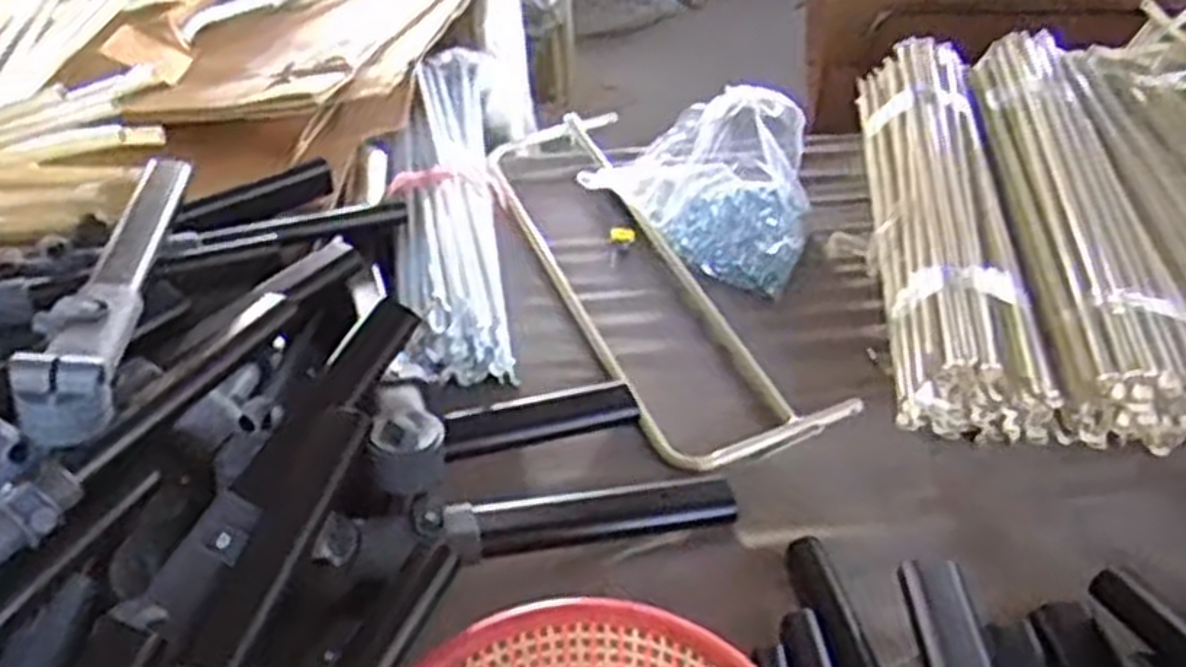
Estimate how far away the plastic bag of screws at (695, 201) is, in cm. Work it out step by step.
Endpoints: (578, 184), (801, 184)
Real span ~ 26.8 cm
Apparent span = 801 - 578 = 223 px
Focal length ~ 1030 px
Depth = focal length * real span / apparent span = 1030 * 26.8 / 223 = 123.8 cm
